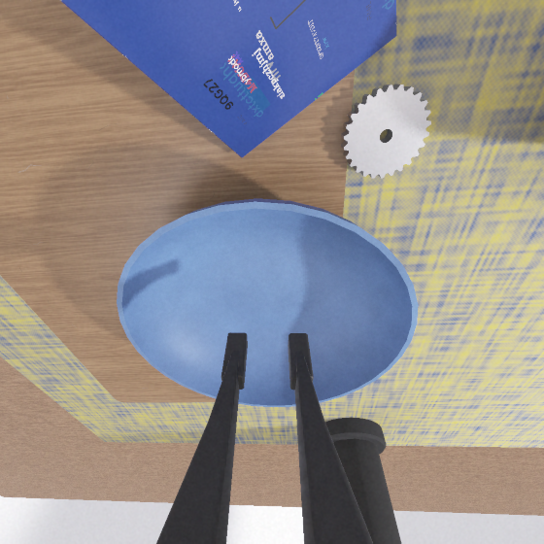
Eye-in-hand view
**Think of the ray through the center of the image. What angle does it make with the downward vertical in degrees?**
37

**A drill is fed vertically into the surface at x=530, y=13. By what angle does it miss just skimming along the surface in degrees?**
90

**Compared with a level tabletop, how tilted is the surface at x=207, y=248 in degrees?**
30

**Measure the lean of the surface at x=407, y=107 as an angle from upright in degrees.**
90

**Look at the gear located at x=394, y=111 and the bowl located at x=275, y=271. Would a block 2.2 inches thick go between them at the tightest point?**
no

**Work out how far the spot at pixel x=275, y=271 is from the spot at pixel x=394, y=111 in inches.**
4.4

